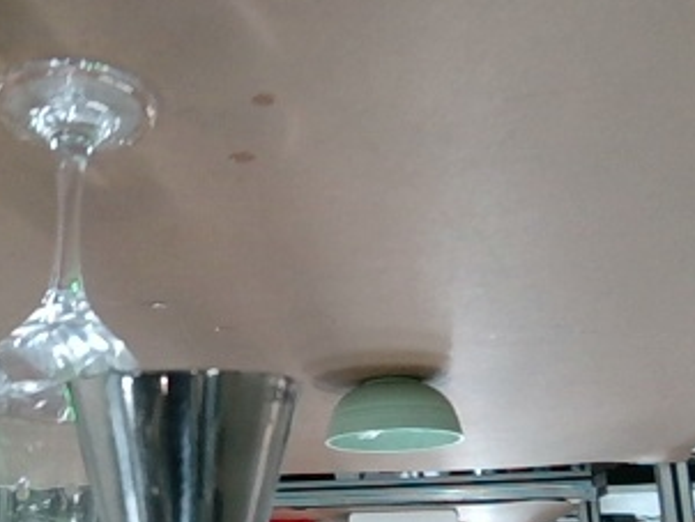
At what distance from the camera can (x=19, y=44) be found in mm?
327

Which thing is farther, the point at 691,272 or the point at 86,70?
the point at 691,272

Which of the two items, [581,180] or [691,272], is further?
[691,272]

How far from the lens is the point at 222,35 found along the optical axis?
13.08 inches

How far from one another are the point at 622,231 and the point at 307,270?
0.611ft

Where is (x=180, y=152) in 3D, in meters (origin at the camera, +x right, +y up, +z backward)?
(-0.077, 0.049, -0.413)

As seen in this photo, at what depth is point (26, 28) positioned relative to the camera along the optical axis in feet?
1.042

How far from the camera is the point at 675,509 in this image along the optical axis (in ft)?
4.663

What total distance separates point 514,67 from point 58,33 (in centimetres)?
17.5

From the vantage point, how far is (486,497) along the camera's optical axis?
2.092 metres

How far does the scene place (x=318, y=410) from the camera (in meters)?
1.010

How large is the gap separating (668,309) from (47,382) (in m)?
0.519

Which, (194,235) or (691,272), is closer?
(194,235)

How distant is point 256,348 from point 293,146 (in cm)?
34.9

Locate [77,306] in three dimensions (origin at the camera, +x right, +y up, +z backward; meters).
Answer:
(-0.105, -0.017, -0.336)

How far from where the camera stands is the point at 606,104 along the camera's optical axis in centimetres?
40.1

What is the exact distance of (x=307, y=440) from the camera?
119.2 centimetres

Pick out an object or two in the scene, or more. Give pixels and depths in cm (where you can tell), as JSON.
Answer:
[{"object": "jigger", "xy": [180, 490], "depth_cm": 13.1}, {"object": "glass", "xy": [56, 352]}]
